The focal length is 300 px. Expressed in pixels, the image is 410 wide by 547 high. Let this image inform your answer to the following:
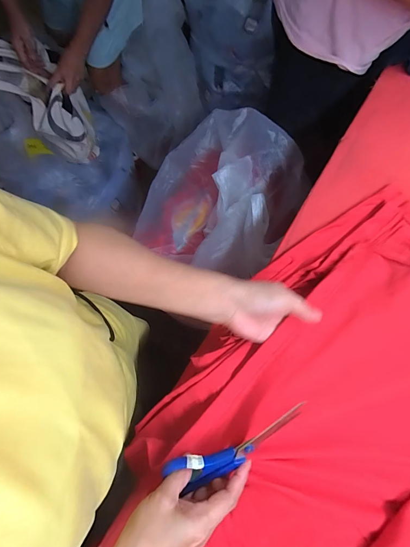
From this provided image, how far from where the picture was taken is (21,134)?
37.83 inches

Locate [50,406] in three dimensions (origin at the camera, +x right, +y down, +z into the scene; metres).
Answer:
(-0.117, 0.099, 0.225)

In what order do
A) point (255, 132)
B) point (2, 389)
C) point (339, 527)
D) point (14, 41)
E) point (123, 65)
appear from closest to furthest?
point (2, 389) → point (339, 527) → point (255, 132) → point (14, 41) → point (123, 65)

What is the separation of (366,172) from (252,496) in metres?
0.493

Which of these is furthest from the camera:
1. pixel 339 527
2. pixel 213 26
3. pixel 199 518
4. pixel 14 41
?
pixel 213 26

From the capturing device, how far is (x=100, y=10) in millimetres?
793

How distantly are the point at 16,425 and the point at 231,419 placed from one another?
24.1cm

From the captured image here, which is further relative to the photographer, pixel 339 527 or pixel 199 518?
pixel 339 527

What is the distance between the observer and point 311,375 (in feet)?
1.246

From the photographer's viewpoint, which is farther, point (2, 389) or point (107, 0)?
point (107, 0)

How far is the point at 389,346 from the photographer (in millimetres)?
389

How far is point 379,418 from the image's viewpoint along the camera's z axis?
0.367m

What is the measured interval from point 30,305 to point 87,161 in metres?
1.025

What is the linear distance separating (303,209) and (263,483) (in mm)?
383

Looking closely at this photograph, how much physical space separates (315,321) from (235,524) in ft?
0.823

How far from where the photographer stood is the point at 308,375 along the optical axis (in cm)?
38.0

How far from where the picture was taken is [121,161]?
3.874 feet

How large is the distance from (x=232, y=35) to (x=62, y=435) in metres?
1.344

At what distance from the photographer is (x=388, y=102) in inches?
21.30

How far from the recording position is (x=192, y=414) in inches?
15.59

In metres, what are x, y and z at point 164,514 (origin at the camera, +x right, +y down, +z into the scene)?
(-0.039, 0.226, 0.295)

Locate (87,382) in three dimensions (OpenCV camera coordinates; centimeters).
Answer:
(-10.4, 9.5, 26.5)

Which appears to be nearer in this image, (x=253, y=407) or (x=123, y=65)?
(x=253, y=407)
